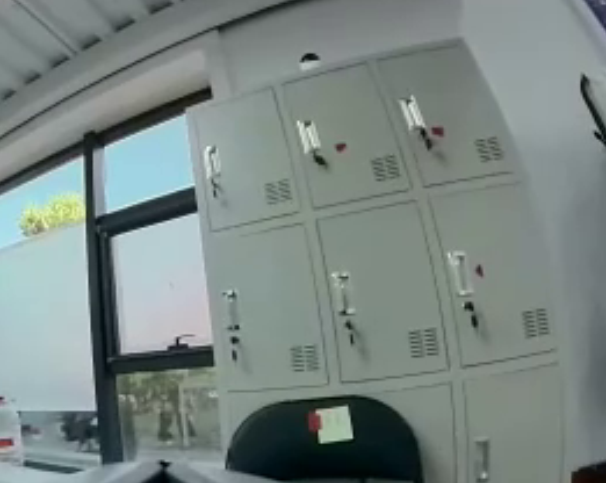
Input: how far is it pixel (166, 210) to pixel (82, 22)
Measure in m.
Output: approximately 1.18 metres
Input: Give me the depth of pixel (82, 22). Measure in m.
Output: approximately 1.55 metres
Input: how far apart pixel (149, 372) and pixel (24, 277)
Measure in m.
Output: approximately 1.17 metres
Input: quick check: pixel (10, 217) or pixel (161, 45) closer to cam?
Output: pixel (161, 45)
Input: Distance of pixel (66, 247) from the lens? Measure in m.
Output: approximately 1.84 metres
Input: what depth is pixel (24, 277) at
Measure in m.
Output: approximately 1.82 metres
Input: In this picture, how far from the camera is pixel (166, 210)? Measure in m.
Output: approximately 1.78 metres
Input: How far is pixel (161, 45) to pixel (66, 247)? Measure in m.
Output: approximately 1.34 metres
